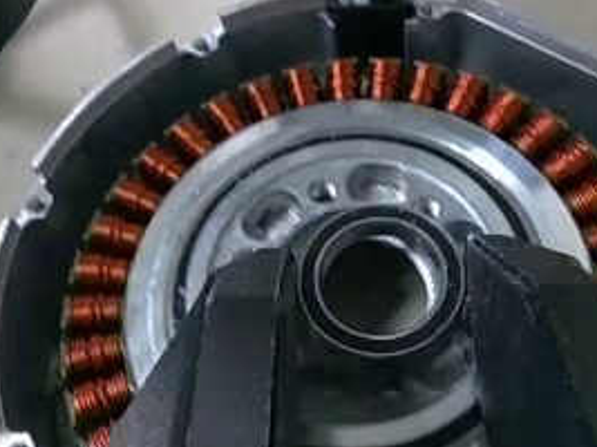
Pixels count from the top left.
Of the surface at (x=1, y=10) and the surface at (x=584, y=305), nearest the camera position is the surface at (x=584, y=305).
Looking through the camera, the surface at (x=365, y=412) is about 10 centimetres away.
The photo places the surface at (x=74, y=188) at a depth of 12 centimetres.
